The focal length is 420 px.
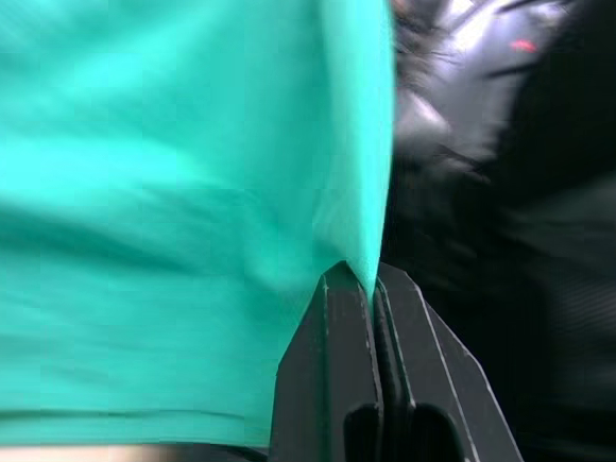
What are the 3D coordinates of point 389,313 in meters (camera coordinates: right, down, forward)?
(0.014, 0.014, 0.070)

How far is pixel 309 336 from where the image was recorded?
0.227ft

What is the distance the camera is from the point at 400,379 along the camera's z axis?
61 millimetres

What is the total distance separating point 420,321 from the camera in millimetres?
68

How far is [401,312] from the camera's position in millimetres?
69

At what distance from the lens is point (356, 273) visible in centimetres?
7.8

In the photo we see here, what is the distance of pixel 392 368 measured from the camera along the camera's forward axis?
63mm

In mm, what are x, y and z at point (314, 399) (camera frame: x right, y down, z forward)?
(1, 24, 60)

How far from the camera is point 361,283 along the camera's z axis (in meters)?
0.077

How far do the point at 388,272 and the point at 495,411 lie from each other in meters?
0.029

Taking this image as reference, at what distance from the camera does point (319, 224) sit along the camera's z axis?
0.094 metres

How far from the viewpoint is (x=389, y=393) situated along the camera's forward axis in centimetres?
6.2

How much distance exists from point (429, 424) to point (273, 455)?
0.022 metres

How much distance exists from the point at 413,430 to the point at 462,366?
0.041ft

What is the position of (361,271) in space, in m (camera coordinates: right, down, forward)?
(0.010, 0.008, 0.078)
